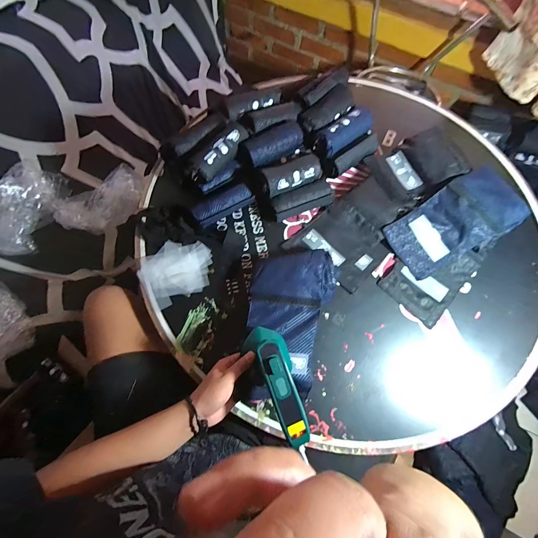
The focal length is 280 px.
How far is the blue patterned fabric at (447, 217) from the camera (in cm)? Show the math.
Opposite edges: (401, 261), (510, 185)
Actual size ≈ 29.5 cm
Apparent size = √((510 - 401)² + (261 - 185)²) = 133 px
Depth = focal length · actual size / apparent size = 280 · 29.5 / 133 = 62.1 cm
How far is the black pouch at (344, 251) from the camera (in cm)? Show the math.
Opposite edges: (311, 221), (371, 273)
Actual size ≈ 18.2 cm
Apparent size = √((371 - 311)² + (273 - 221)²) = 79 px
Depth = focal length · actual size / apparent size = 280 · 18.2 / 79 = 64.5 cm
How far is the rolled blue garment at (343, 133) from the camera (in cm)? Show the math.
Opposite edges: (315, 151), (371, 115)
Actual size ≈ 15.9 cm
Apparent size = √((371 - 315)² + (151 - 115)²) = 67 px
Depth = focal length · actual size / apparent size = 280 · 15.9 / 67 = 66.4 cm
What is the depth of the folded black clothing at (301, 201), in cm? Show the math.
Opposite edges: (268, 212), (332, 189)
Actual size ≈ 15.8 cm
Apparent size = √((332 - 268)² + (212 - 189)²) = 68 px
Depth = focal length · actual size / apparent size = 280 · 15.8 / 68 = 65.1 cm
